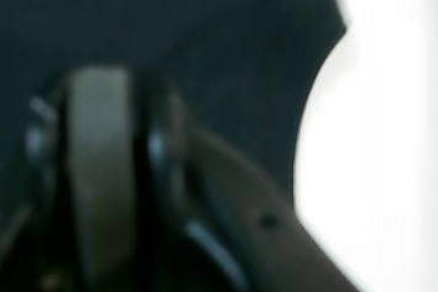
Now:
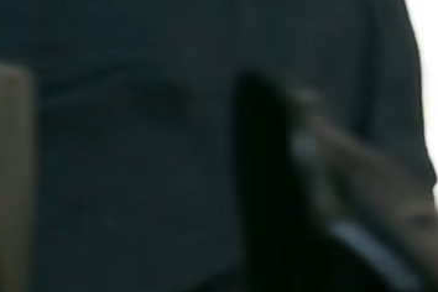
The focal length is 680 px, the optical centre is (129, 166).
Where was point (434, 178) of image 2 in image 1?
out of view
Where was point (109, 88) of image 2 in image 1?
out of view
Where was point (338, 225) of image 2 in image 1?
on the gripper
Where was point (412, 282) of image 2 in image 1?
on the gripper
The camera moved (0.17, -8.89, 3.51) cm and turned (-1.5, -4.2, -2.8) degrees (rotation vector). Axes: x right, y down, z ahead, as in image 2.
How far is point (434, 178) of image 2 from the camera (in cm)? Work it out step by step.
In image 1: out of view, so can't triangulate
Estimated depth ≈ 24.8 cm
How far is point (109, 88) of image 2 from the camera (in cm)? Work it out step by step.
In image 1: out of view, so can't triangulate
Estimated depth ≈ 24.5 cm
